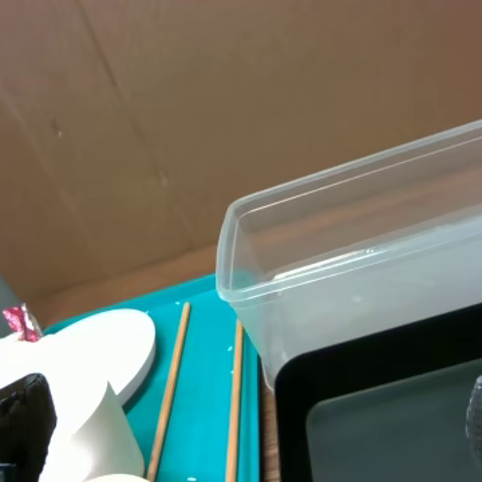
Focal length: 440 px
- the teal tray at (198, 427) gripper-relative location (m): 0.048 to the left; 0.203 down; 0.174 forward
